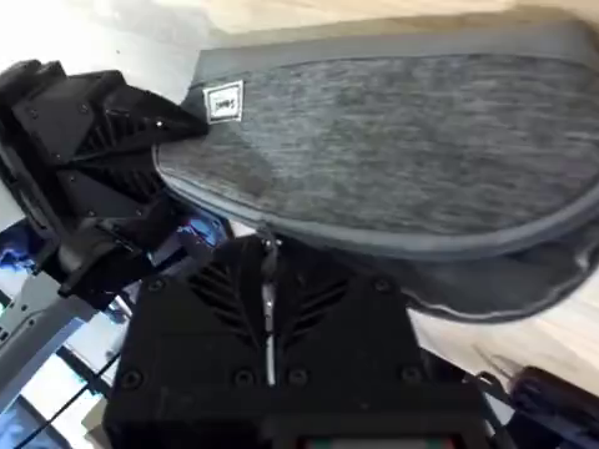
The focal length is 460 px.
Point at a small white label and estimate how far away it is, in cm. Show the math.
Pixel: (224, 95)
Edges: (223, 86), (226, 120)
Size in the image = sqrt((226 - 223)^2 + (120 - 86)^2) = 34 px
True size: about 1.9 cm
Distance = focal length * true size / size in the image = 460 * 1.9 / 34 = 25.7 cm
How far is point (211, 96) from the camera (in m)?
0.26
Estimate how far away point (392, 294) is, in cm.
13.9
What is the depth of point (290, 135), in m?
0.21
